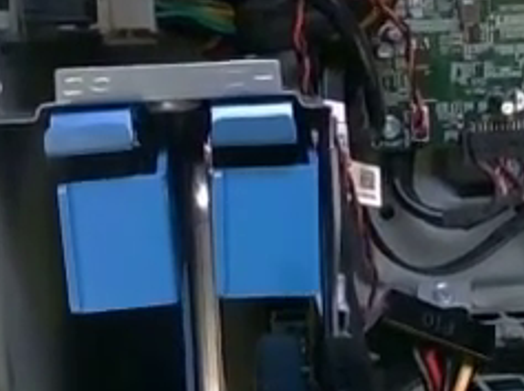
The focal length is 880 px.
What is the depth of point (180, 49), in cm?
25.1
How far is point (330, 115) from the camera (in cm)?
17.7
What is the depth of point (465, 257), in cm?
32.3
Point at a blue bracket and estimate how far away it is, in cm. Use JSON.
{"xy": [264, 202], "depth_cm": 17.4}
